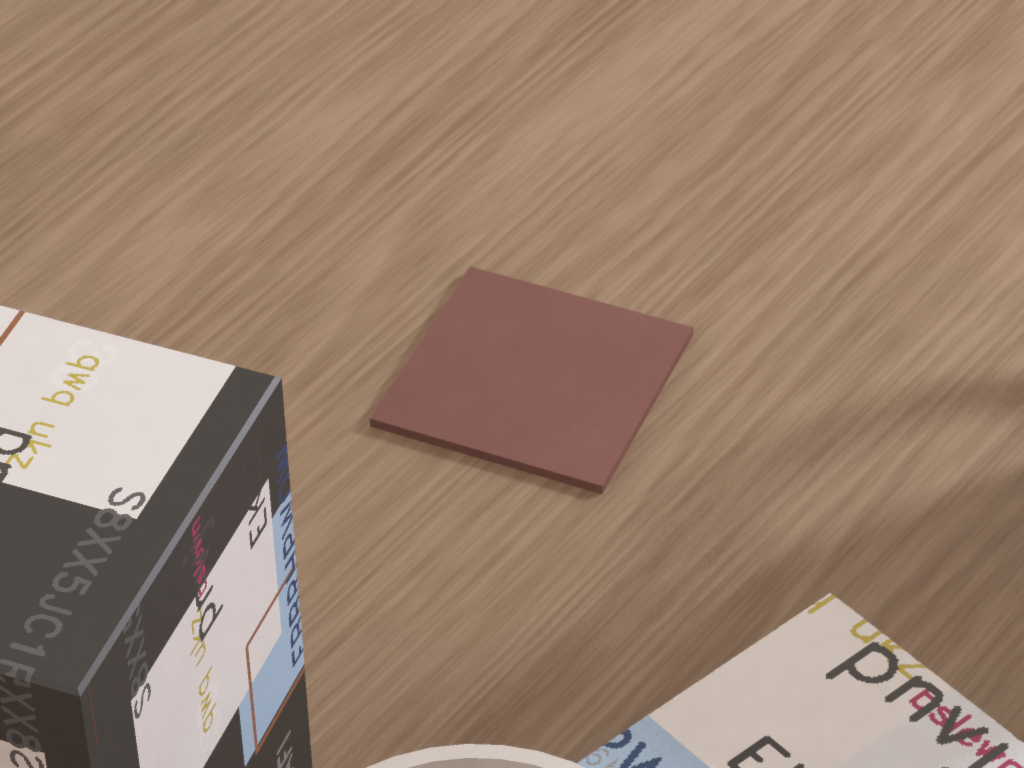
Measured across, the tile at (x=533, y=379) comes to 2.2 in.
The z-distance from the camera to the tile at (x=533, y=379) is 29.3 in.
